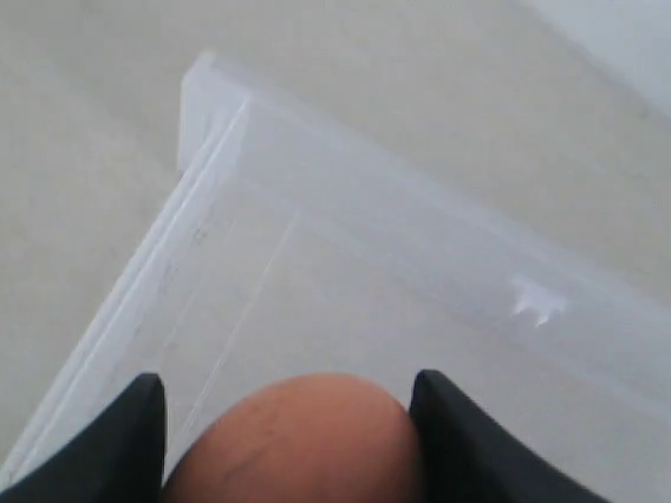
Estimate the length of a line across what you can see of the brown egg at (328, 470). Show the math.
Real size ≈ 4.1 cm
Opposite edges: (175, 470), (419, 470)
Size in pixels = 419 − 175 = 244 px
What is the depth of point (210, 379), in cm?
25.2
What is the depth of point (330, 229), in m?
0.29
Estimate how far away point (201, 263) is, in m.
0.27
